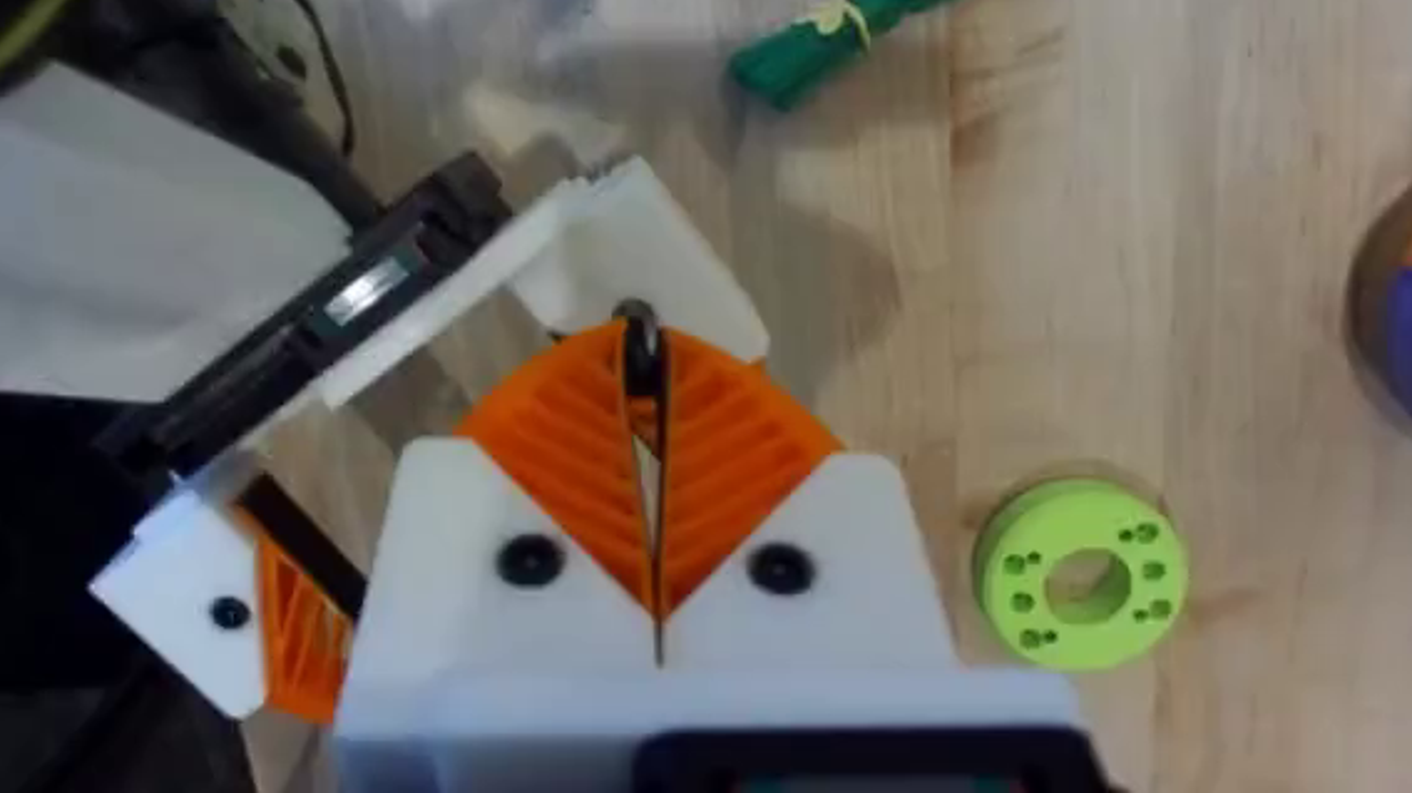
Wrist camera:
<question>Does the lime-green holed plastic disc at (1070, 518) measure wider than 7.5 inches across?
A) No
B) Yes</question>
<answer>A</answer>
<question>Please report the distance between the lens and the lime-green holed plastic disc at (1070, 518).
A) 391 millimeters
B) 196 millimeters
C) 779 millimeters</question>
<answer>A</answer>
